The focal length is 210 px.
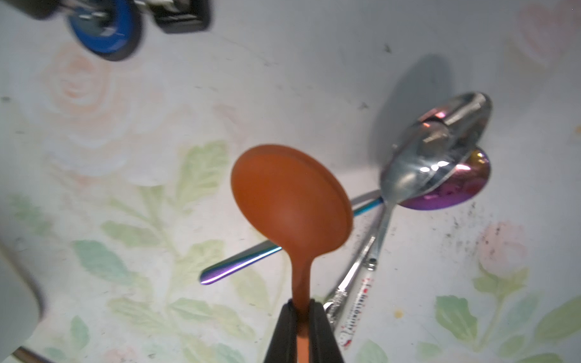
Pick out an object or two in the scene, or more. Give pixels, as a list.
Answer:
- orange spoon (289, 203)

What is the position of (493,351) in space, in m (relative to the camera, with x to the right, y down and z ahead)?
(0.173, 0.135, 0.176)

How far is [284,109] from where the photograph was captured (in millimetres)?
140

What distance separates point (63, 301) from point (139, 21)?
225 millimetres

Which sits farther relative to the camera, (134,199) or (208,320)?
(208,320)

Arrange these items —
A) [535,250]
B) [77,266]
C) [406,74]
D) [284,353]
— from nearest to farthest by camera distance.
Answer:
[284,353]
[406,74]
[535,250]
[77,266]

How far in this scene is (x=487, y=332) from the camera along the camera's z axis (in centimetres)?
17.1

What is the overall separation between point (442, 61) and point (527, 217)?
119 mm

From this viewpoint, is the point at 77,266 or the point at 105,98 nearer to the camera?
the point at 105,98

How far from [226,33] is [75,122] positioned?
12.0 centimetres

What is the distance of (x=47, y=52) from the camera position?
14.2 centimetres

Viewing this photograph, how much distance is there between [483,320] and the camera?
169 millimetres

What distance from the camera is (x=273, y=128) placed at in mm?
143

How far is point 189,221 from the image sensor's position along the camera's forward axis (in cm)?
16.4

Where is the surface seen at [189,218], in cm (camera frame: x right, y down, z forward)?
(-7.6, 2.6, 16.3)

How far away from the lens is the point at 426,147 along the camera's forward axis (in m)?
0.113

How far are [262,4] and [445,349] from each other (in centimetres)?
27.8

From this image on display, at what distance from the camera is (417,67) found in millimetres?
129
